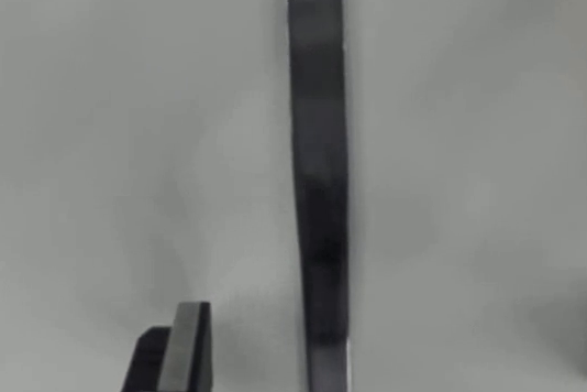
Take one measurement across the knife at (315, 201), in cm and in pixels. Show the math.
True size ~ 1.1 cm
Endpoints: (295, 202), (349, 200)
Size in pixels = sqrt((349 - 295)**2 + (202 - 200)**2) = 54 px
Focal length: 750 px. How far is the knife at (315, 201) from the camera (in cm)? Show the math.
Distance = focal length * true size / size in pixels = 750 * 1.1 / 54 = 15.3 cm
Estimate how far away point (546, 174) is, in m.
0.15
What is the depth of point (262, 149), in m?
0.15
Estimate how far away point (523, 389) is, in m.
0.16
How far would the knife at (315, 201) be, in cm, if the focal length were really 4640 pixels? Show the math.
Distance = focal length * true size / size in pixels = 4640 * 1.1 / 54 = 94.5 cm
